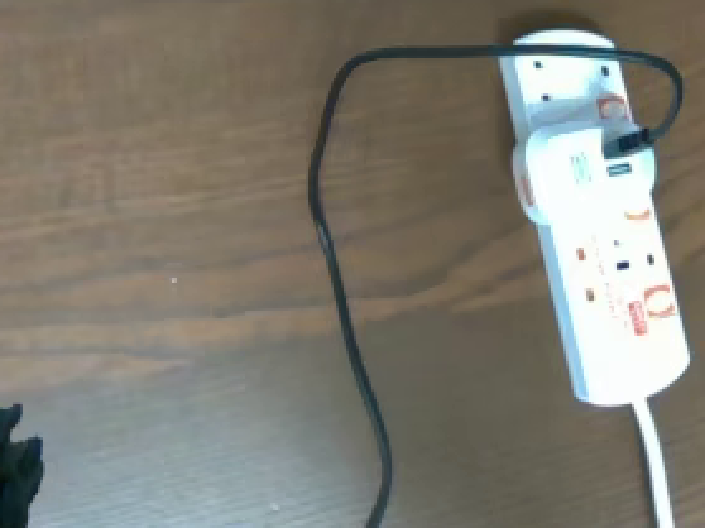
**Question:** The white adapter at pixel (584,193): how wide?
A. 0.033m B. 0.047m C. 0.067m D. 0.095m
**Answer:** C

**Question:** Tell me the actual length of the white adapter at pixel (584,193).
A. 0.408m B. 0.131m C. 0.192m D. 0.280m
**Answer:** C

